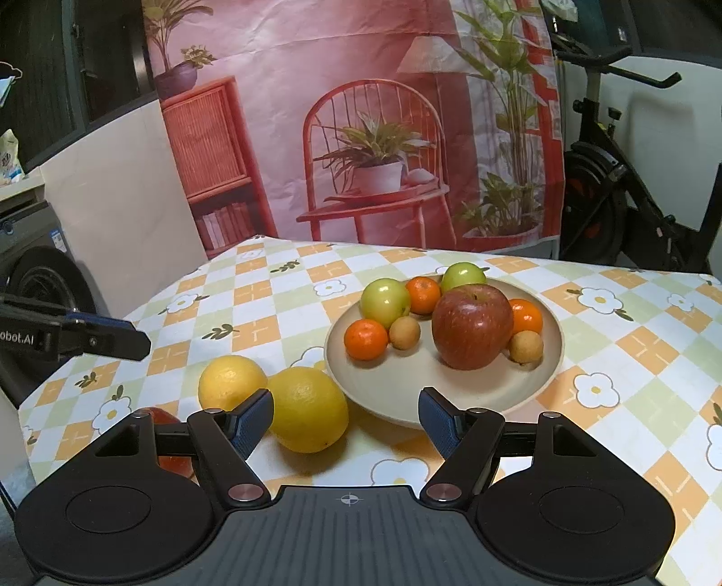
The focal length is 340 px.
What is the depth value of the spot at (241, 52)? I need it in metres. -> Close to 0.630 metres.
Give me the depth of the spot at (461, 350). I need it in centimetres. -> About 22.6 centimetres from the camera.
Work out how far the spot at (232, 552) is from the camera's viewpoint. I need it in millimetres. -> The camera is 40 millimetres from the spot at (232, 552).
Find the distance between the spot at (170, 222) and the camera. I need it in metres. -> Close to 1.097 metres.
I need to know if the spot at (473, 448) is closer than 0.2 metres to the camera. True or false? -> true
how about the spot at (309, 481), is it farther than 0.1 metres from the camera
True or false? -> true
